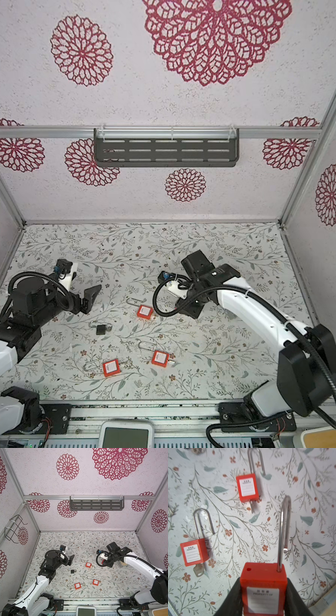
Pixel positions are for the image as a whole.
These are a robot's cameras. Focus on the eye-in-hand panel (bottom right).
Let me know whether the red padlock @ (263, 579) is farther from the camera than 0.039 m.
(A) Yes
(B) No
(A)
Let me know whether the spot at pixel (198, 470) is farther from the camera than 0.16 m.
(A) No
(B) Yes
(B)
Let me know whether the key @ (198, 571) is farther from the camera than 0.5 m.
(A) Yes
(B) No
(B)
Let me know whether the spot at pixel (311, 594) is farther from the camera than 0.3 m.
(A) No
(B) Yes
(A)
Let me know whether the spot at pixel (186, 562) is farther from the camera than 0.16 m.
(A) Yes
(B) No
(A)
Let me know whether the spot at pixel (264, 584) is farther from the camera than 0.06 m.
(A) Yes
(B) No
(A)
